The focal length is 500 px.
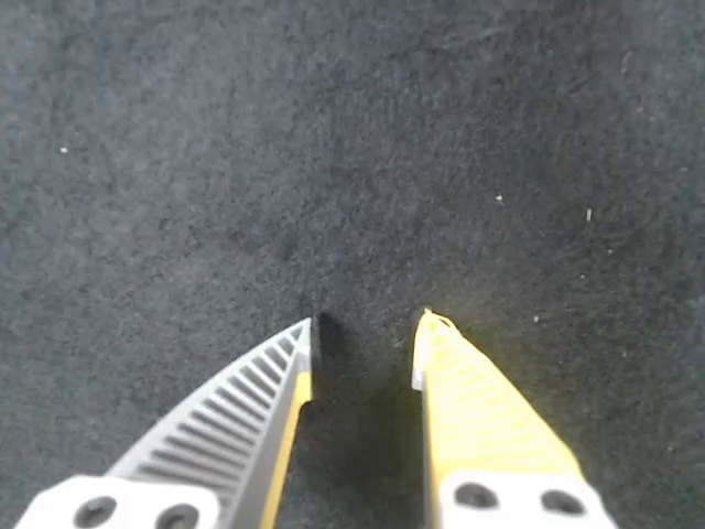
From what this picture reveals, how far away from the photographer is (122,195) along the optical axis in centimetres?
15.2

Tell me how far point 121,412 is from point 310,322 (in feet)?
0.256

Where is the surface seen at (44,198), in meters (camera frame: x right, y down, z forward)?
(-0.090, -0.018, 0.154)

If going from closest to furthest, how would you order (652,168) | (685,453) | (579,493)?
(579,493) → (652,168) → (685,453)

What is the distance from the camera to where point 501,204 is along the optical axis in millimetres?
146

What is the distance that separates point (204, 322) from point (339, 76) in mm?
85

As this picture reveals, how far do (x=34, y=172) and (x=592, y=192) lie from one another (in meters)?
0.165

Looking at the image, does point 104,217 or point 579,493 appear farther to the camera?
point 104,217

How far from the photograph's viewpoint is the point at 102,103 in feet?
0.480

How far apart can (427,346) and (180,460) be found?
0.062 m

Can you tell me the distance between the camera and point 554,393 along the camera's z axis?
159 millimetres

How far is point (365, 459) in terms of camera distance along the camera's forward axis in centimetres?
16.7

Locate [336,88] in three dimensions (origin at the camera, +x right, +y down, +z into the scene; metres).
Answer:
(-0.001, -0.048, 0.141)

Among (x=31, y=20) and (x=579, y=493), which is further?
(x=31, y=20)

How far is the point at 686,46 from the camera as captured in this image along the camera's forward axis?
134 mm

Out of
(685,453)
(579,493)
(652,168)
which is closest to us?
(579,493)

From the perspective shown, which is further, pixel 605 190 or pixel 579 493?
pixel 605 190

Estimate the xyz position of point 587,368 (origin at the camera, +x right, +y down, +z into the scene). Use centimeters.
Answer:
(7.7, 3.4, 15.6)

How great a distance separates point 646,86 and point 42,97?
17.1 centimetres

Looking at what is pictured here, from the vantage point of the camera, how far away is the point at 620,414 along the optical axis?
0.523ft

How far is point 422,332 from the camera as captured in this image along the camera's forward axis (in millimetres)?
131

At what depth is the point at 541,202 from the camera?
0.477 feet

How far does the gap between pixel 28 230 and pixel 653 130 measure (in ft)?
0.612
